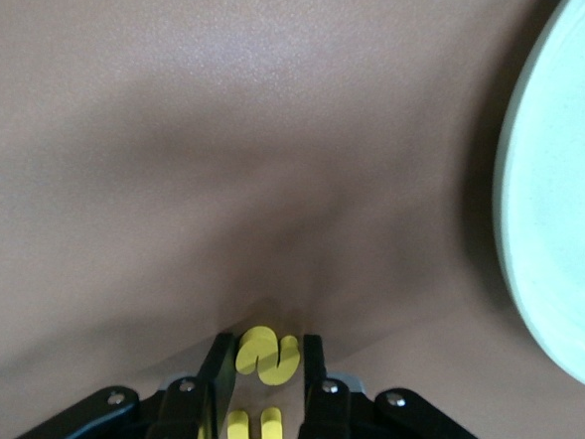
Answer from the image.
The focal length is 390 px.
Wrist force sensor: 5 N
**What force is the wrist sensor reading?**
5 N

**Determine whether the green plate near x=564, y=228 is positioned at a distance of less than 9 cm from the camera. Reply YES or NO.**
NO

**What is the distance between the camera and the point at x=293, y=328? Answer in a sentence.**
Seen from the camera, the point at x=293, y=328 lies at a depth of 15.8 cm.

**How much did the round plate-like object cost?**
Can't tell from the photo.

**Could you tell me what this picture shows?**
A black gripper with a curvy yellow piece between its jaws is over a plain brownish-grey surface, with part of a pale round plate-like object at the right edge.

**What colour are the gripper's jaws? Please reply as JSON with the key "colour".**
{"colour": "black"}

